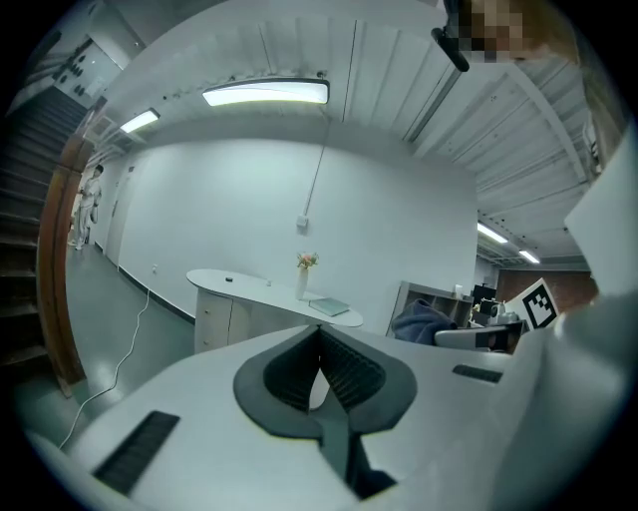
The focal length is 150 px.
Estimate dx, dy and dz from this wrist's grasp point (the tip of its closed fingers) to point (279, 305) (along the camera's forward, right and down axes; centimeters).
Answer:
(66.8, -21.9, 23.0)

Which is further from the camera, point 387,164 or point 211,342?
point 387,164

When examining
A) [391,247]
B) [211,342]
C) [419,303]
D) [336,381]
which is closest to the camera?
[336,381]

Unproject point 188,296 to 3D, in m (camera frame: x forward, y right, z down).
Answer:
(1.296, -1.396, 0.467)

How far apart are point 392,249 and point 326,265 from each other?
0.627 metres

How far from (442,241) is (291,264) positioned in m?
1.533

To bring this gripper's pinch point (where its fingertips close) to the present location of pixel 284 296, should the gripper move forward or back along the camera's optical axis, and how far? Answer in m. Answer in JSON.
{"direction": "forward", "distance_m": 0.858}

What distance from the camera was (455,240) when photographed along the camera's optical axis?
1.306m

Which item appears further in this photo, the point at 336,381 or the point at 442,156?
the point at 442,156

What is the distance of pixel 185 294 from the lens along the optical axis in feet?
4.254

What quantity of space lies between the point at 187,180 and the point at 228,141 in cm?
66.9

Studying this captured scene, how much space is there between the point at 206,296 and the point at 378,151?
1951 millimetres

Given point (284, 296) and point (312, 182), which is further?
point (312, 182)

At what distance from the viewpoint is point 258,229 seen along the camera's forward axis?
4.319ft

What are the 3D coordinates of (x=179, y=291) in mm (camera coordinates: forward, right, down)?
(1298, -1538, 426)

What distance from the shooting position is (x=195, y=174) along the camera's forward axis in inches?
53.24

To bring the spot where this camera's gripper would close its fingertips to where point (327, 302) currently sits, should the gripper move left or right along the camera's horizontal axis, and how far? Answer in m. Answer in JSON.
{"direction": "right", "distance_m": 0.050}

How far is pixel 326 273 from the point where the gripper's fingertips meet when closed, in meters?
1.196

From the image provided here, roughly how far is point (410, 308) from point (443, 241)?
1579 mm

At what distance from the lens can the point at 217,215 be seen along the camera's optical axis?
1326mm

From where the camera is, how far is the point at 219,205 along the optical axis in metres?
1.330

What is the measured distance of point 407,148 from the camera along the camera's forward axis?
1.355 meters

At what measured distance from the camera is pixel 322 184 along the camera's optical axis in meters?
1.334

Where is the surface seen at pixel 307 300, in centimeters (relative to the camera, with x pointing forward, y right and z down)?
(100.8, -7.7, 32.6)

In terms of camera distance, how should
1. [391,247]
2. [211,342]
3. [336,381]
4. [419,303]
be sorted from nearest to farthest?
[336,381] < [419,303] < [211,342] < [391,247]

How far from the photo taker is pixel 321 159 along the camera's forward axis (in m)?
1.348

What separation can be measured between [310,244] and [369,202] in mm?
672
